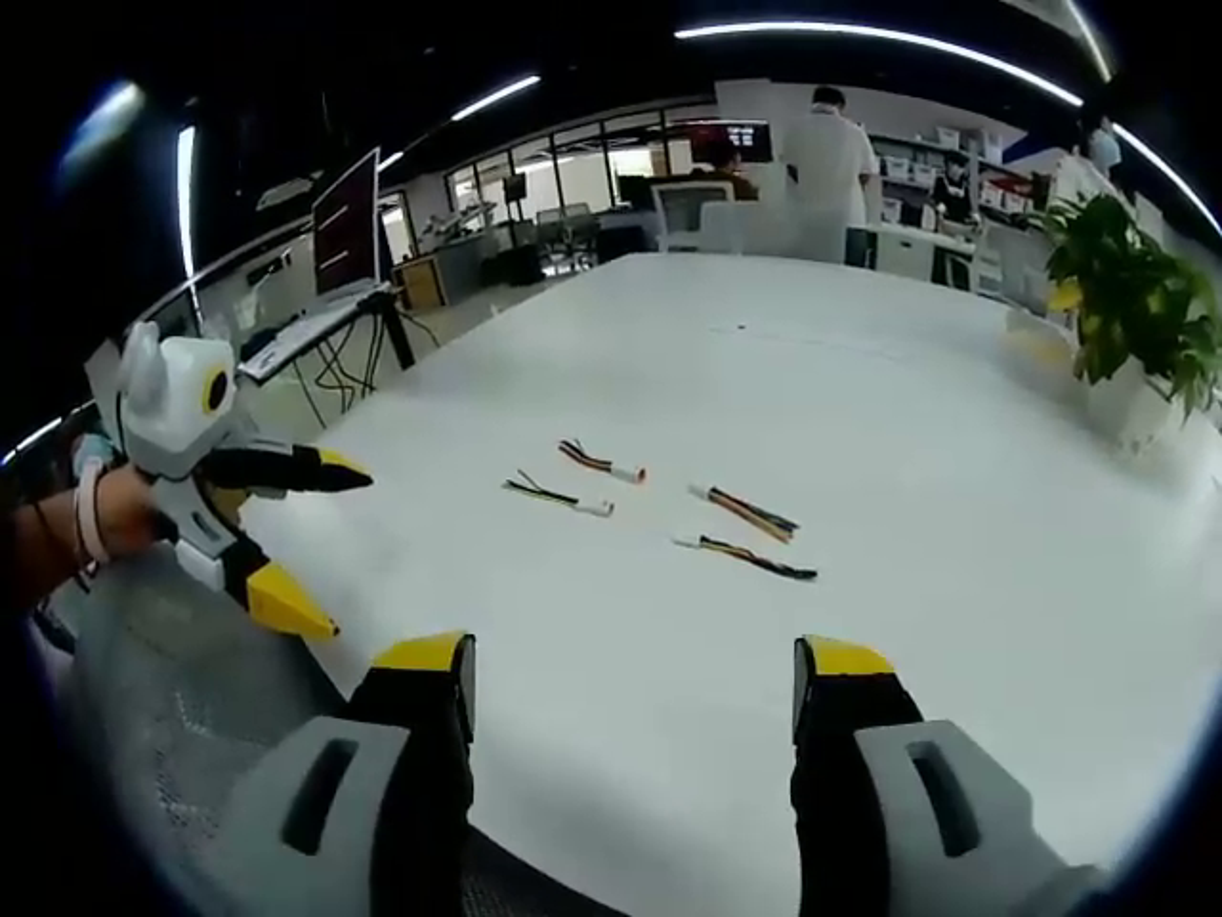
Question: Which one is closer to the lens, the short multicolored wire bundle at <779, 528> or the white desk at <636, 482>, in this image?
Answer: the short multicolored wire bundle

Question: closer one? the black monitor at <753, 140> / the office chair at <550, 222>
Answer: the black monitor

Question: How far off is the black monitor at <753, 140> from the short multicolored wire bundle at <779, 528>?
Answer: 341.7 centimetres

